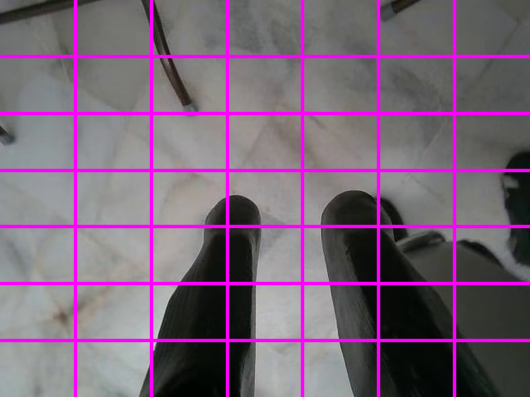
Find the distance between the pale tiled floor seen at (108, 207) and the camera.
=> Approximately 705mm.
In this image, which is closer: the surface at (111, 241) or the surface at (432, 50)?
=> The surface at (432, 50).
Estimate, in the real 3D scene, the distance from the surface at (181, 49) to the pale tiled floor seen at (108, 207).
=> Approximately 356mm.
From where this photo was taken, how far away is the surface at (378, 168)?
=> Approximately 594mm.
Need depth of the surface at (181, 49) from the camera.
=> Approximately 651mm.
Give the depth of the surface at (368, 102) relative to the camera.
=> Approximately 599mm.
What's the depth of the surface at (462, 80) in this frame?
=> Approximately 568mm.
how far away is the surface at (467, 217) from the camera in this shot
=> Approximately 576mm.
